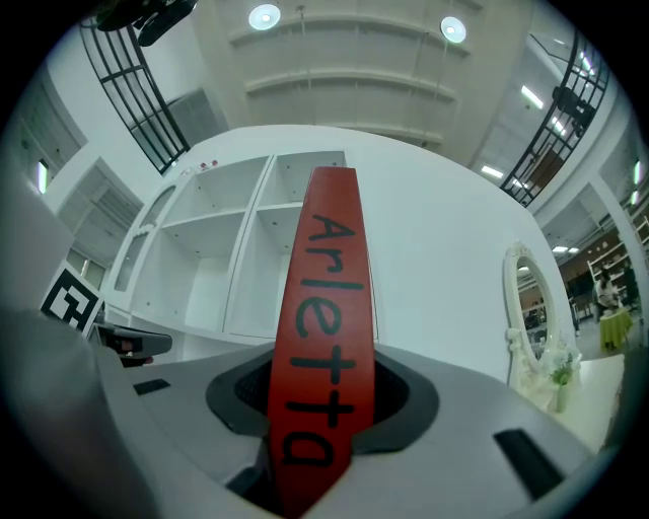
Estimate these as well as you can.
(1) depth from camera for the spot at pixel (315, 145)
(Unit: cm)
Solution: Approx. 106.3 centimetres
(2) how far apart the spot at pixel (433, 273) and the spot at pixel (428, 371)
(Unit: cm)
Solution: Approx. 62.2 centimetres
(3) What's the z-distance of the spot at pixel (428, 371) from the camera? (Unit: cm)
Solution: Approx. 5.5 centimetres
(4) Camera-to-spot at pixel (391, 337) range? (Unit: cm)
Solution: Approx. 45.0 centimetres
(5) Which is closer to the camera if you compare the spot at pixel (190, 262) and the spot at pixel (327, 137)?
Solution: The spot at pixel (190, 262)
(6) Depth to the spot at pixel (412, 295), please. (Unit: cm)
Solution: Approx. 50.9 centimetres
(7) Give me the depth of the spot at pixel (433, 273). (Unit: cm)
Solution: Approx. 54.0 centimetres
